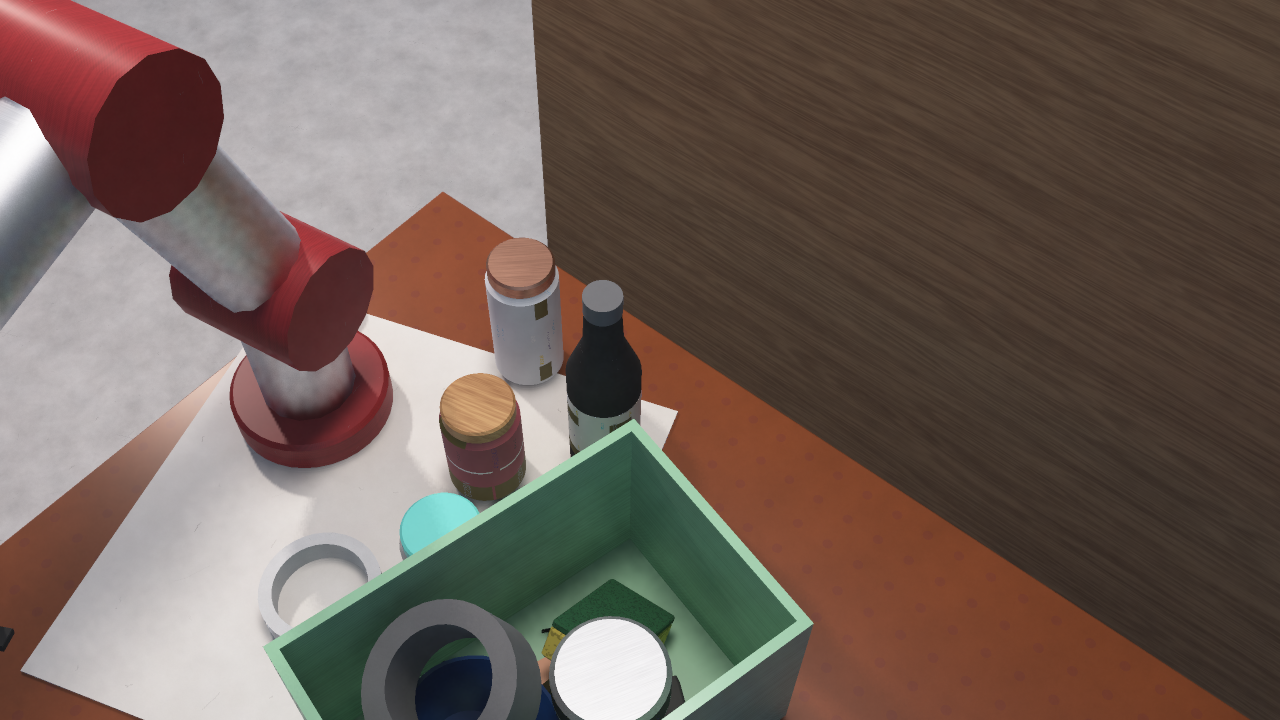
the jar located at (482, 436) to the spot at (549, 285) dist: 5.6 inches
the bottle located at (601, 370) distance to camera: 37.8 inches
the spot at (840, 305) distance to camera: 49.3 inches
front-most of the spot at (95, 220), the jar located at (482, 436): the jar located at (482, 436)
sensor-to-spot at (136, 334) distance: 81.6 inches
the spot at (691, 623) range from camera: 39.9 inches
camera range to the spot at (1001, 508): 51.0 inches
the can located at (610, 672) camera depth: 34.1 inches
